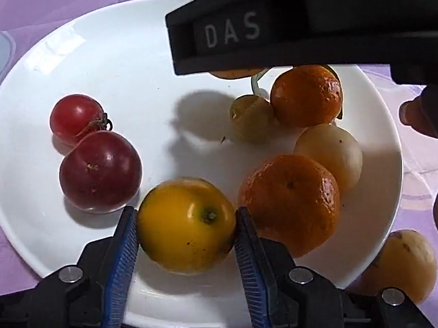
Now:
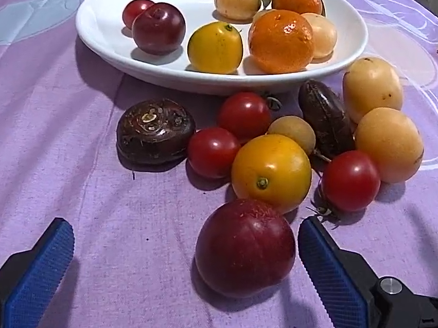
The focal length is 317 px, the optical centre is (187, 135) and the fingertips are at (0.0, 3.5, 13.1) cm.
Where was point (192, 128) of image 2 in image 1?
out of view
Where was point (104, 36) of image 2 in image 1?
[26, 166]
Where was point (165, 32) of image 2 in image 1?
[110, 190]
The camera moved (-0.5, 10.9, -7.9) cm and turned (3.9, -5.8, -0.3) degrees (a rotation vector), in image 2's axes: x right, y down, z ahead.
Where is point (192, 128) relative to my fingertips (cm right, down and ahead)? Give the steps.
Same point in image 1: out of view, so can't triangulate
Depth by eye ~ 17.4 cm
Right of the camera = (x - centre x) * depth / focal length = (192 - 187) * 17.4 / 317 = 0.3 cm
Down from the camera = (y - centre y) * depth / focal length = (128 - 135) * 17.4 / 317 = -0.4 cm
Offset = (right, down, depth) - fingertips = (0.3, -0.4, 17.4) - (0.0, 3.5, 13.1) = (0.3, -3.9, 4.3) cm
Would closing now pinch that exact spot? no
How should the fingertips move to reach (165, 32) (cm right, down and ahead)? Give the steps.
Same point in image 1: (110, 190)
Lens distortion: small
With the camera's turn undone = (110, 190) rotated by (-3.9, 5.8, 0.3) degrees = (142, 211)
Parallax in y = 211 - 32 = 179 px
Pixels from centre = 211 - 135 = 76 px
Depth = (focal length * move down - pixels from centre * move ahead) / parallax = (317 * 10.9 - 76 * (-7.9)) / 179 = (3455.3 - (-600.4)) / 179 = 4055.7 / 179 = 22.7 cm
Right of the camera ~ -1.6 cm
Down from the camera ~ -7.6 cm
Offset = (right, down, depth) - fingertips = (-1.6, -7.6, 22.7) - (0.0, 3.5, 13.1) = (-1.6, -11.1, 9.6) cm
Would closing now pinch that exact spot? no
